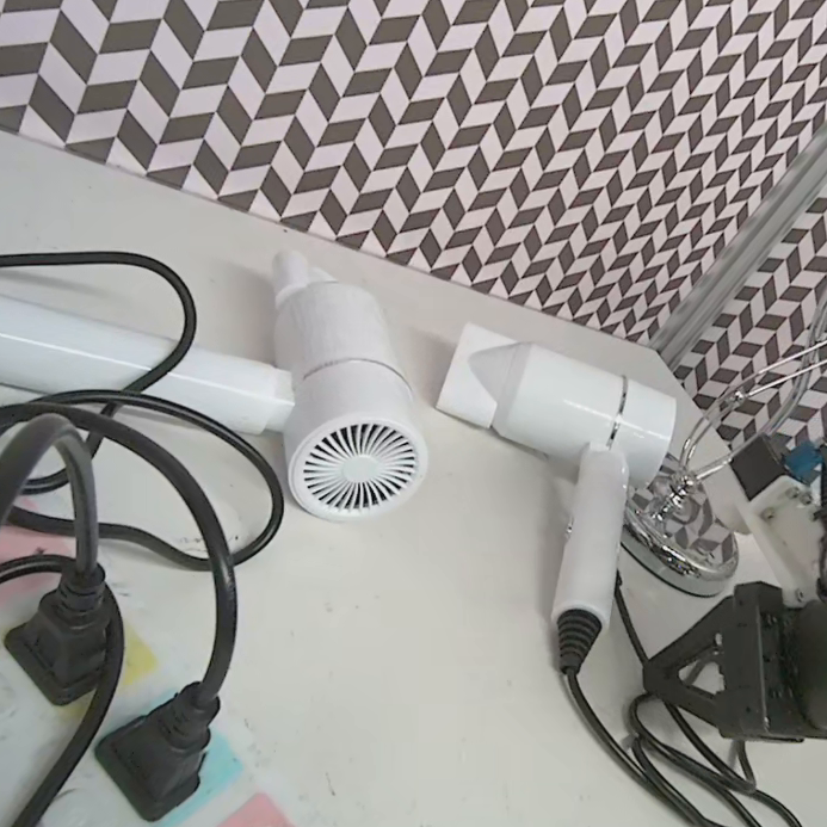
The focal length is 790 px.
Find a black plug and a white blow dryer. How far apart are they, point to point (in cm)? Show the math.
Black plug: pixel (150, 755), depth ~ 23.3 cm
White blow dryer: pixel (565, 407), depth ~ 54.5 cm
Offset in the image plane ~ 16.6 cm
Depth offset = 54.5 - 23.3 = 31.2 cm
Distance = sqrt(offset in the image plane**2 + depth offset**2) = sqrt(16.6**2 + 31.2**2) = 35.3 cm
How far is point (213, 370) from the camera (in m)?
0.377
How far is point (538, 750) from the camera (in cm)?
39.0
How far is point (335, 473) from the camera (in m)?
0.397
